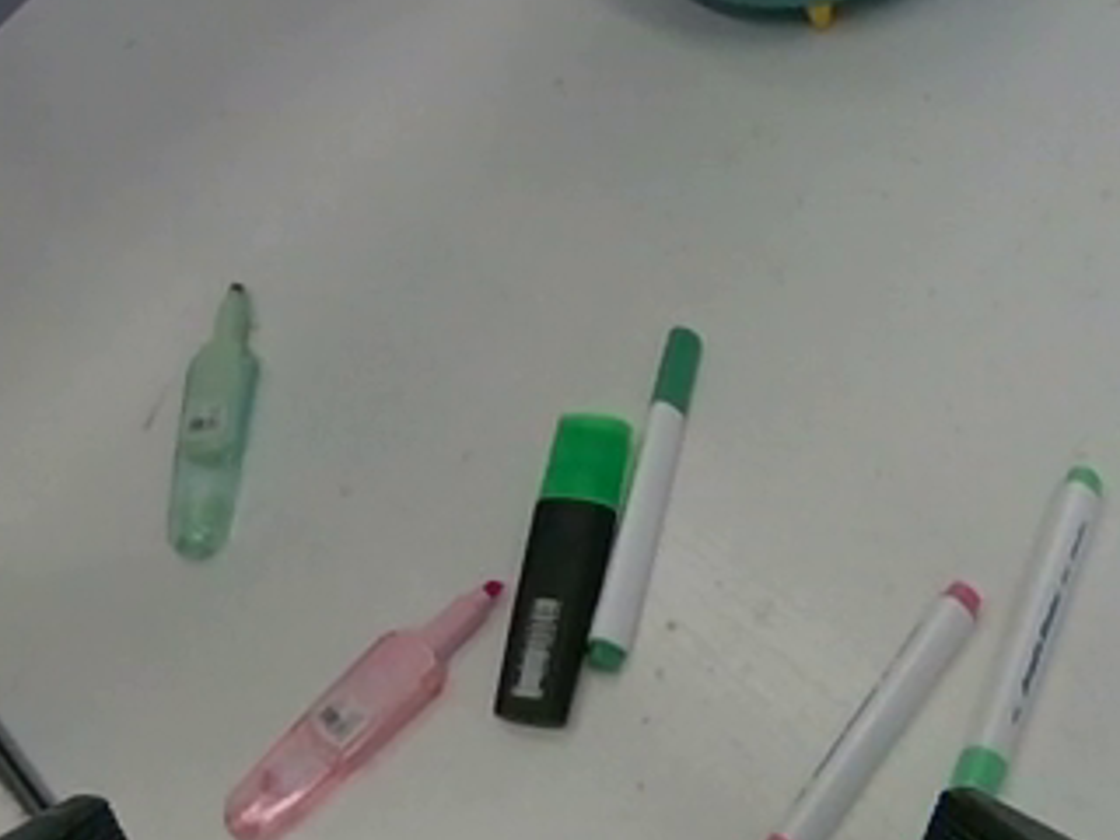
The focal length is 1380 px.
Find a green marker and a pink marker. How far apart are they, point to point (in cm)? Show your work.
Green marker: pixel (684, 348), depth ≈ 46.7 cm
Pink marker: pixel (393, 680), depth ≈ 44.4 cm
Offset in the image plane ≈ 14.7 cm
Depth offset = 46.7 - 44.4 = 2.3 cm
Total distance = √(offset in the image plane² + depth offset²) = √(14.7² + 2.3²) = 14.9 cm
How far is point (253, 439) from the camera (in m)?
0.52
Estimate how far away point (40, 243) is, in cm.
59.6
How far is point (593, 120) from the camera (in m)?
0.53
